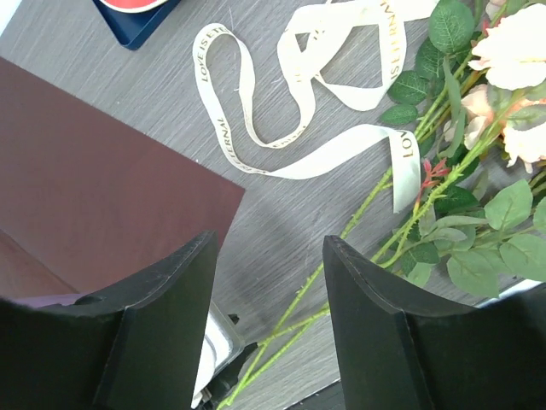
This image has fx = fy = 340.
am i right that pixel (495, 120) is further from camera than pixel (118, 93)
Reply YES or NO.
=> NO
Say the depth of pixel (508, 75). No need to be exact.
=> 22cm
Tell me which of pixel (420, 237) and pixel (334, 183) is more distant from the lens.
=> Pixel (334, 183)
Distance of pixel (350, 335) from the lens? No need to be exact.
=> 10cm
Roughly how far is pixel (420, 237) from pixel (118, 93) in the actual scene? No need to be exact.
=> 41cm
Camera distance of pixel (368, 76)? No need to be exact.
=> 32cm
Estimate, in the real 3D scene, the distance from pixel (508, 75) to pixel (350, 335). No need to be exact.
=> 22cm
